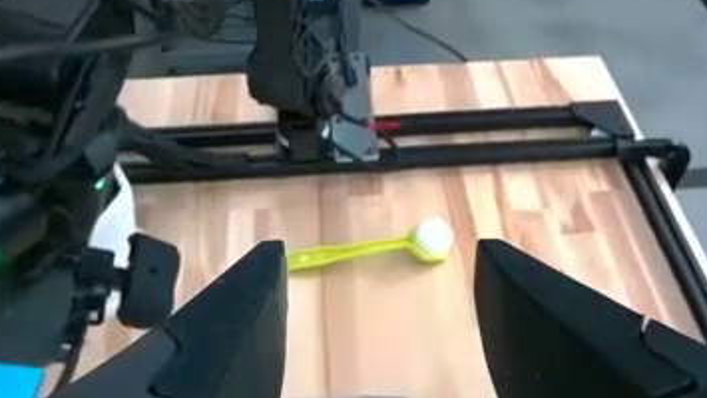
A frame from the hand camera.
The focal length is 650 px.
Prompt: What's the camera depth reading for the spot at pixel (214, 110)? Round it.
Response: About 81cm.

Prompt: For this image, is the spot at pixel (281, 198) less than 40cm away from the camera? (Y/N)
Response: N.

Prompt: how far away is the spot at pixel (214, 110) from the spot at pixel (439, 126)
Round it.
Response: About 28cm.

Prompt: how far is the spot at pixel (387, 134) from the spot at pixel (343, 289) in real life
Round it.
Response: About 21cm.

